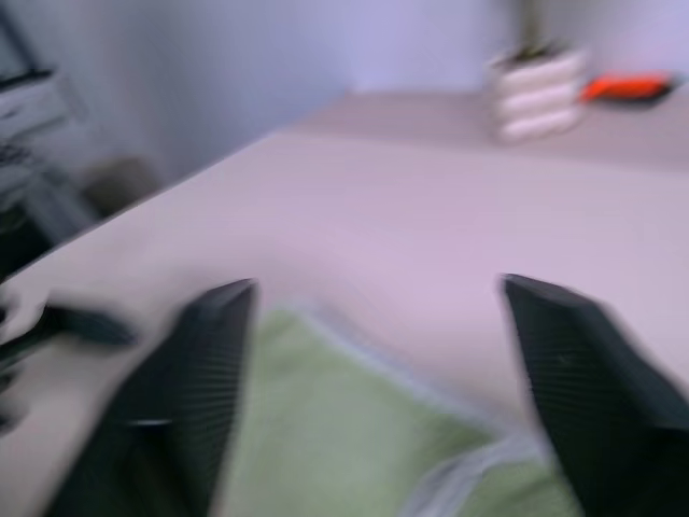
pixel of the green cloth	(345, 442)
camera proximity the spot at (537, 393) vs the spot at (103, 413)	the spot at (103, 413)
